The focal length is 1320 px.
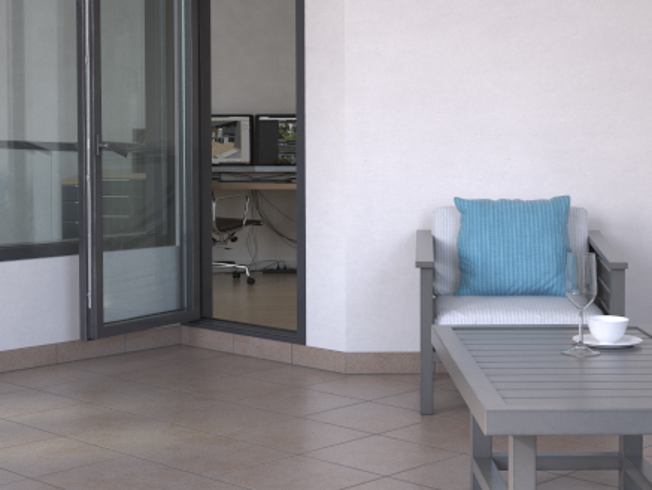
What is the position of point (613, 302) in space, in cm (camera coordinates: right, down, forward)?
(109, 22, 505)

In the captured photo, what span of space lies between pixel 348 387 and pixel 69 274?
4.91ft

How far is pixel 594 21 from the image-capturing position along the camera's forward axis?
19.1 feet

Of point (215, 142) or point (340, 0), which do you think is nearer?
point (340, 0)

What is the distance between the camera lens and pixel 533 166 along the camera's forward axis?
588 cm

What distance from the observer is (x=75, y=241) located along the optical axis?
6.32 meters

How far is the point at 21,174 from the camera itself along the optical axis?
6077mm

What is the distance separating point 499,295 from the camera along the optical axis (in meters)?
5.43

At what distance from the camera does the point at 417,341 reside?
19.5ft

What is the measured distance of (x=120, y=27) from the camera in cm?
611

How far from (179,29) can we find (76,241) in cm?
115

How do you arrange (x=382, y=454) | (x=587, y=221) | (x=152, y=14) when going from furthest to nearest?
(x=152, y=14)
(x=587, y=221)
(x=382, y=454)

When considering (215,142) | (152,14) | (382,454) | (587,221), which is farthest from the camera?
(215,142)

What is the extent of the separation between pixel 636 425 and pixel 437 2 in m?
3.13

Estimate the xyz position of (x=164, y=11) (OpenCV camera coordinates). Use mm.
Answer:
(-782, -1133, 6361)

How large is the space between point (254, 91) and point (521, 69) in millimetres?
5031

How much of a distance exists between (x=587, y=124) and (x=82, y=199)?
229 centimetres

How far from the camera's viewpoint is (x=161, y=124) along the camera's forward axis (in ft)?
21.0

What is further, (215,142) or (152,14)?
(215,142)

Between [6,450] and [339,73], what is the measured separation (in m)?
2.25

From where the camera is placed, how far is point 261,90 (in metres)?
10.6

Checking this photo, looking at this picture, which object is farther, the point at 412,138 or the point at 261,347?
the point at 261,347

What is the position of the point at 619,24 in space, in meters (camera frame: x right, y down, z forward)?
(1.30, -0.97, 5.83)
